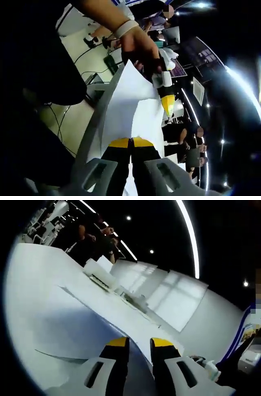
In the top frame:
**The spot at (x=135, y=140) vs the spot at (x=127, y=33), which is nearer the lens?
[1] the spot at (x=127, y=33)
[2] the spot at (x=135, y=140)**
[2]

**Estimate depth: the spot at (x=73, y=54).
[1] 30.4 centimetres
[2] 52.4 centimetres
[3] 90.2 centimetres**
[3]

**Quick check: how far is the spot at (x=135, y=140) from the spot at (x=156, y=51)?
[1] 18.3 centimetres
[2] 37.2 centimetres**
[1]

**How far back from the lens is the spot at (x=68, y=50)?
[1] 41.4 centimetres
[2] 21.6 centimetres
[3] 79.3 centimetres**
[3]

